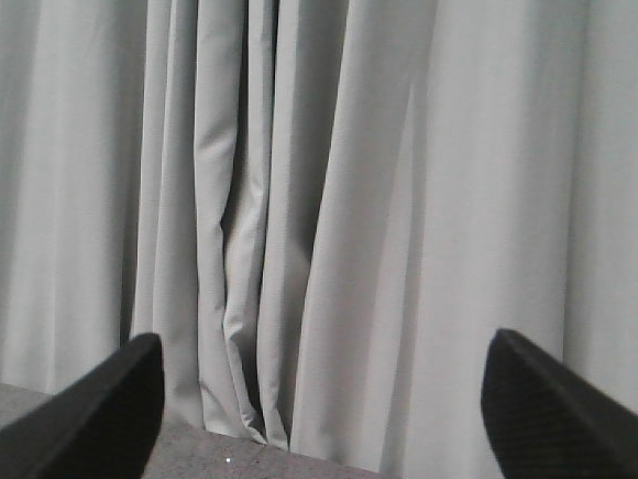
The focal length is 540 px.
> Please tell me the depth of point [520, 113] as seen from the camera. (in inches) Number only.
20.8
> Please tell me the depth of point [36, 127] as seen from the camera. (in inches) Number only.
29.1
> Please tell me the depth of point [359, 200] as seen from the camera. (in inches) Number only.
23.5
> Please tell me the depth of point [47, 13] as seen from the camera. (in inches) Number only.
28.4
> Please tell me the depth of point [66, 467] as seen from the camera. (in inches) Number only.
2.9
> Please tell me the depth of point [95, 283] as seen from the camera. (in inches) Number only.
27.2
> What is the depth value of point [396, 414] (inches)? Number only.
24.8
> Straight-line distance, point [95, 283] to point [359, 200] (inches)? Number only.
13.9
